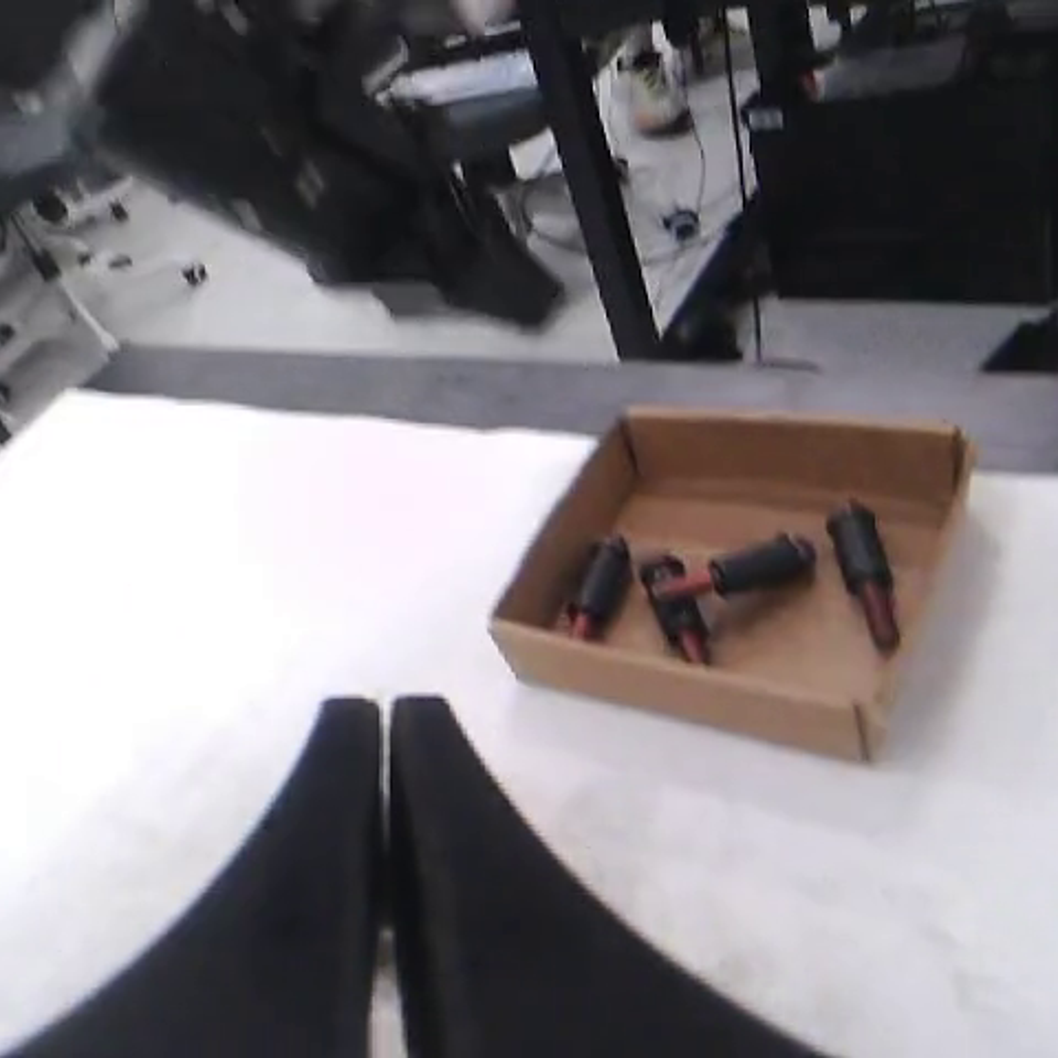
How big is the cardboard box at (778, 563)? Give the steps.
Real size ~ 15.9 cm
Edge pixels: (555, 509), (925, 599)
Size in the image = sqrt((925 - 555)**2 + (599 - 509)**2) = 381 px
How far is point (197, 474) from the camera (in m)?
0.722
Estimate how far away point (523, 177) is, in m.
2.114
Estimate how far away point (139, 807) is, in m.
0.509
